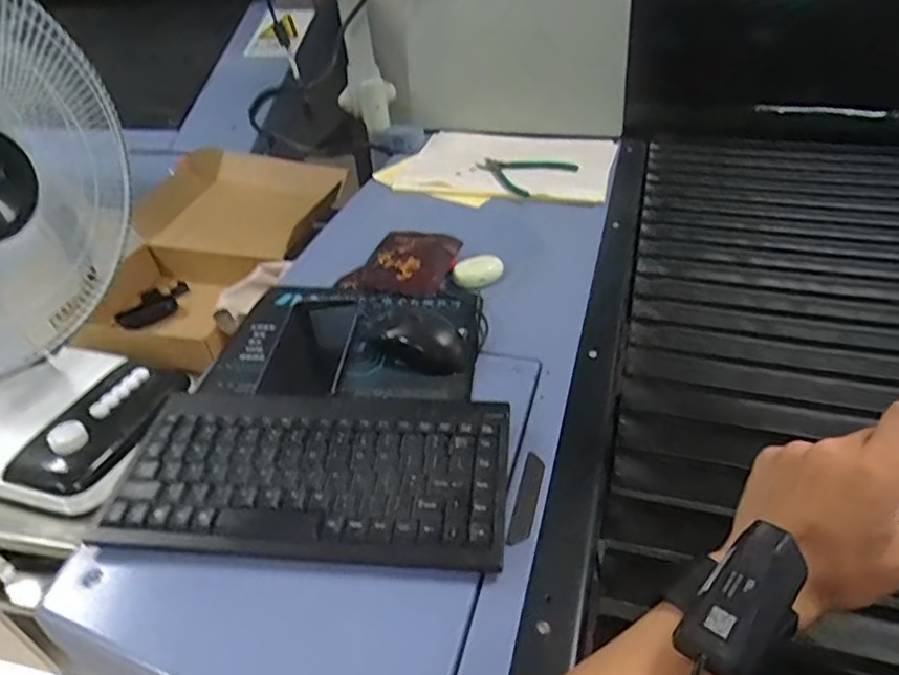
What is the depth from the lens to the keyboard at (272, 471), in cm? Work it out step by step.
Opposite edges: (119, 482), (506, 497)
True span across the view: about 30.1 cm
Span in pixels = sqrt((506 - 119)^2 + (497 - 482)^2) = 387 px
Focal length: about 620 px
Distance = focal length * true span / span in pixels = 620 * 30.1 / 387 = 48.2 cm
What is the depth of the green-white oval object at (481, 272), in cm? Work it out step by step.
Opposite edges: (453, 281), (503, 262)
True span across the view: about 6.5 cm
Span in pixels = sqrt((503 - 453)^2 + (281 - 262)^2) = 53 px
Distance = focal length * true span / span in pixels = 620 * 6.5 / 53 = 76.0 cm
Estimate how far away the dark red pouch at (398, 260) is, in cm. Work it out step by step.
Opposite edges: (335, 287), (462, 243)
True span across the view: about 16.5 cm
Span in pixels = sqrt((462 - 335)^2 + (287 - 243)^2) = 134 px
Distance = focal length * true span / span in pixels = 620 * 16.5 / 134 = 76.3 cm
